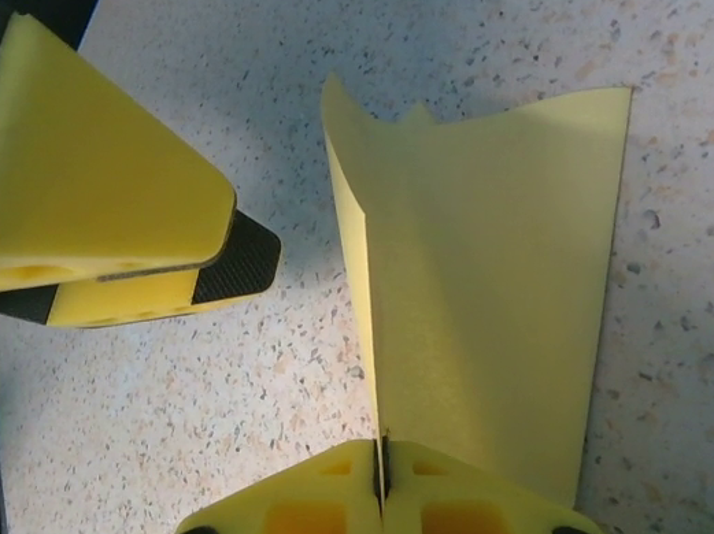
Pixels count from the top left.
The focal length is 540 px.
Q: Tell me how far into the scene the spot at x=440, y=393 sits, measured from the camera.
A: 5.1 in, roughly.
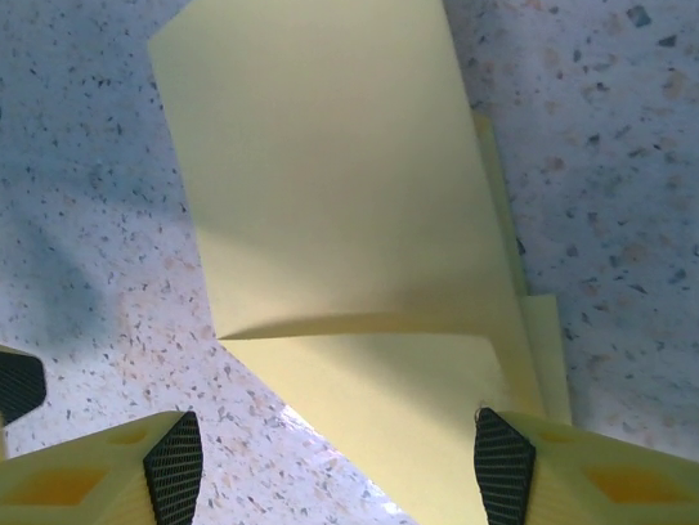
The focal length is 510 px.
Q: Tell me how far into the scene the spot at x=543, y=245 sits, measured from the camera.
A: 4.5 in, roughly.
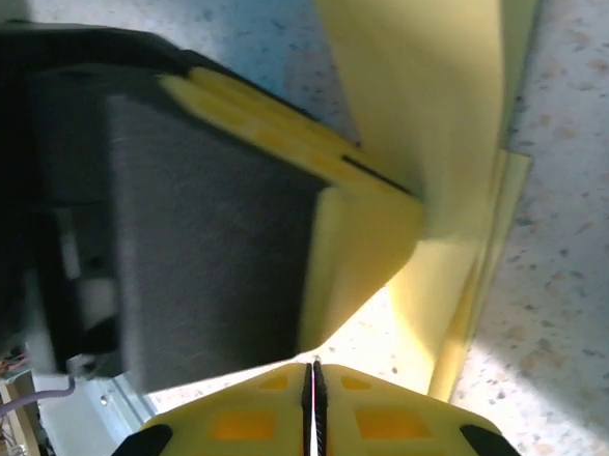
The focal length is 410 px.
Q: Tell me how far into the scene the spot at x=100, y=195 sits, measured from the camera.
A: 2.6 in, roughly.
